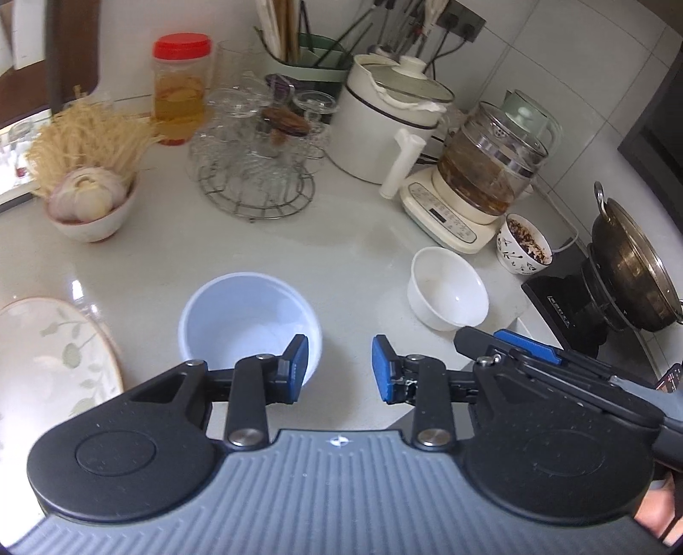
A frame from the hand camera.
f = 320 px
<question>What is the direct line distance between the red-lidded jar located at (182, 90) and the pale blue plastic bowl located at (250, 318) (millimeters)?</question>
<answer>357mm.</answer>
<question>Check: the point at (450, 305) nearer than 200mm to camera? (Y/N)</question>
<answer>N.</answer>
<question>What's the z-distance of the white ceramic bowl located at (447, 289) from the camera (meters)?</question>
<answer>0.437m.</answer>
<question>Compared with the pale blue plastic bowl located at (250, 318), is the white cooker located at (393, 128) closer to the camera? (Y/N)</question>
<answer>N.</answer>
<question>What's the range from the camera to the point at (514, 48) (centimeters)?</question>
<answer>77.3cm.</answer>
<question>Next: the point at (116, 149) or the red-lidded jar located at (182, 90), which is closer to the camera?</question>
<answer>The point at (116, 149).</answer>
